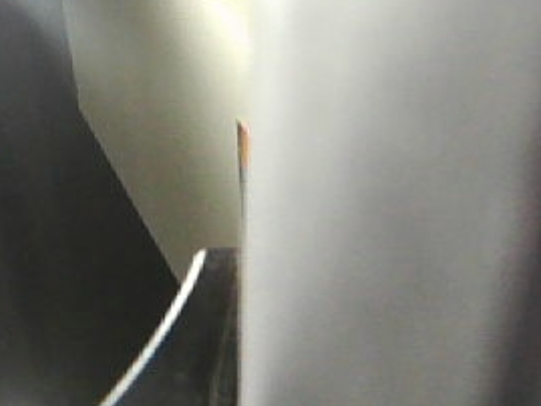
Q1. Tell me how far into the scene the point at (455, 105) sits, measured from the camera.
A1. 5.4cm.

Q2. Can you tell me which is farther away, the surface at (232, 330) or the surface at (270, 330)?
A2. The surface at (232, 330).

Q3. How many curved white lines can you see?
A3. Just one.

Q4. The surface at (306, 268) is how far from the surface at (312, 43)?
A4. 1.7cm.

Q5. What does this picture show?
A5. It shows a blurry close-up of a pale grey surface blocking the right side, with dark shapes and a cream-coloured surface to the left.

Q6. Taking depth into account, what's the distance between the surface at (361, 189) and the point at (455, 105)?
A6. 1.2cm.

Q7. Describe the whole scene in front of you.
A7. A blurry, pale grey surface fills the right side of the view, very close to the camera. To its left are a pale yellowish surface, a large dark area along the left edge, and a dark shape at the bottom with a curved white line beside it. A thin sliver of orange shows at the edge of the grey surface.

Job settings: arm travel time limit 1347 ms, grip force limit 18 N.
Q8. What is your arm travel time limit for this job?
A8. 1347 ms

